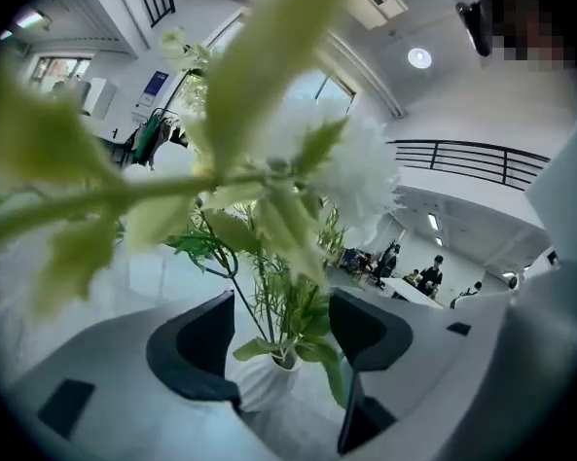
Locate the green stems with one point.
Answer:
(279,305)

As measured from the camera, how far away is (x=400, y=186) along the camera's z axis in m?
2.828

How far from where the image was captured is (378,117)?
3.159m

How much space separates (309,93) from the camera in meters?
2.638

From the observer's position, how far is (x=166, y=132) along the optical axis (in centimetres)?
165.3

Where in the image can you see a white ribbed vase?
(263, 386)

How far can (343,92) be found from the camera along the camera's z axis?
2.876m

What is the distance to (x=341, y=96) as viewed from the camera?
289.3 cm

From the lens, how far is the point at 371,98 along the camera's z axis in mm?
2885
